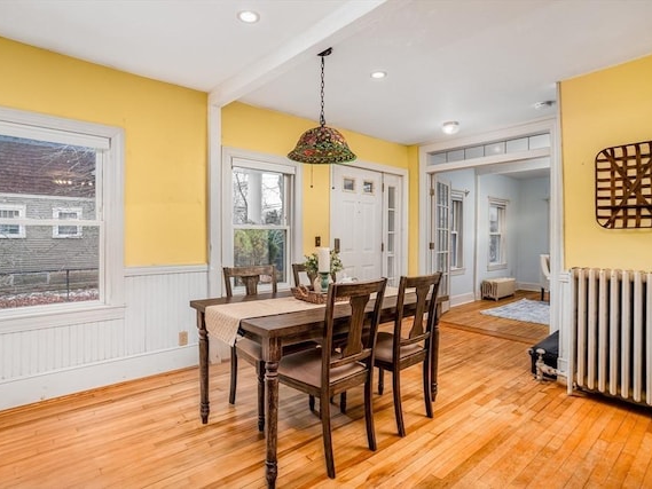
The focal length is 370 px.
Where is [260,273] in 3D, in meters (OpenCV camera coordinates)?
(-0.52, 0.23, 2.95)

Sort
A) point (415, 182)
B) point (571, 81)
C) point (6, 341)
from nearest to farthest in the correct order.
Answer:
point (6, 341)
point (571, 81)
point (415, 182)

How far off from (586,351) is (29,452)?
3689mm

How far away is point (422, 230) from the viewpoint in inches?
211

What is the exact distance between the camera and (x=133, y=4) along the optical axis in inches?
84.4

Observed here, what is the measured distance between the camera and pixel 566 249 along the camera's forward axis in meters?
3.14

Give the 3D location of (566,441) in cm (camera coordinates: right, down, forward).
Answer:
(142, 117, 221)

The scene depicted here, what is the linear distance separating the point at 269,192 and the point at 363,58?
1.78m

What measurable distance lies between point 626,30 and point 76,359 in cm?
449

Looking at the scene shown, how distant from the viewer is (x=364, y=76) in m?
3.12

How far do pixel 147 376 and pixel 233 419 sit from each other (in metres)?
1.17

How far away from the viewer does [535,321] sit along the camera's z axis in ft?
17.4

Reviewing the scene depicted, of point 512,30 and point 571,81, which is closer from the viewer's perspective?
point 512,30

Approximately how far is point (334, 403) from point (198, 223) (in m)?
2.00

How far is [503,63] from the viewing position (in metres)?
2.88

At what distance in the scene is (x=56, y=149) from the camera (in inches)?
111

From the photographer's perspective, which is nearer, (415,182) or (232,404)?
(232,404)

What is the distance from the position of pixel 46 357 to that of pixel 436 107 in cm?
406

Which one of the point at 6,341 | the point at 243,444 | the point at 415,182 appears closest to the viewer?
the point at 243,444

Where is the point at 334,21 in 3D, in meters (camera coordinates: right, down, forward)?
(0.05, -1.33, 2.22)

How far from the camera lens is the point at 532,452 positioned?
2086 mm

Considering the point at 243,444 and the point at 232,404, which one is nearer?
the point at 243,444

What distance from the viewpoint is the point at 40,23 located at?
235 cm
